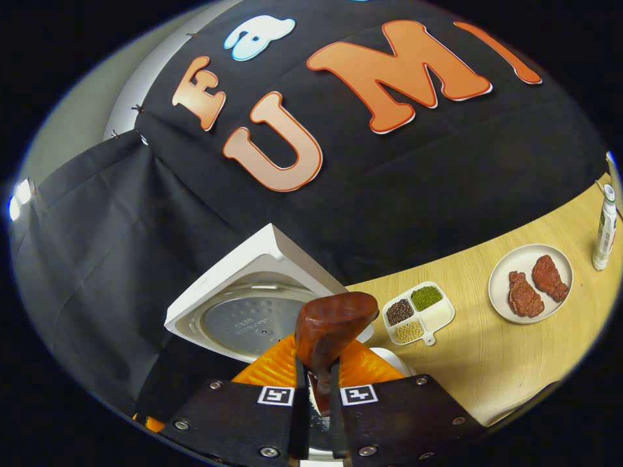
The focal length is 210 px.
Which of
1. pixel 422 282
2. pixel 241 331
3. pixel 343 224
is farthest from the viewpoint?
pixel 343 224

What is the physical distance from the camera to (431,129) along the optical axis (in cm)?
36.5

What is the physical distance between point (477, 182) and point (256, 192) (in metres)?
0.64

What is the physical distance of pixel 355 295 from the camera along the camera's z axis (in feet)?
0.29

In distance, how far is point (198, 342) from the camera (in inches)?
8.42

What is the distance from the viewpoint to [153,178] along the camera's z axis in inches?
27.12

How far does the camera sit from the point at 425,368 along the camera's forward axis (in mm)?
282

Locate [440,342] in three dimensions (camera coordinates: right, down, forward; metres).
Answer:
(0.267, 0.255, 0.314)

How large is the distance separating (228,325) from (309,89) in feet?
1.83

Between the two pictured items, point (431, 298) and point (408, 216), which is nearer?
point (431, 298)

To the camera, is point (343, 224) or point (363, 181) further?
point (343, 224)

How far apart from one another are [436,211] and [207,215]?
30.30 inches

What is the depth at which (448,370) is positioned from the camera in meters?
0.24

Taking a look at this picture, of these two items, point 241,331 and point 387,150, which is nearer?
point 241,331

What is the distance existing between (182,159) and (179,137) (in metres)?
0.10

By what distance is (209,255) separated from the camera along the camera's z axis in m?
0.82

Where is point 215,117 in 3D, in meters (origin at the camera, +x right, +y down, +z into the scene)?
(-0.300, -0.411, 0.498)

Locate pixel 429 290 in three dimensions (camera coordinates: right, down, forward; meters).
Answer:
(0.297, 0.161, 0.444)

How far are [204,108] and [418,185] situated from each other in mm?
686

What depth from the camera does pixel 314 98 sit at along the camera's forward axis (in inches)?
15.91

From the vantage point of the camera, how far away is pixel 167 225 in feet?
2.58

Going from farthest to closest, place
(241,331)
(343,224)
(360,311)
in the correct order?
(343,224), (241,331), (360,311)

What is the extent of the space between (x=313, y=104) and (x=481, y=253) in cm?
61.3
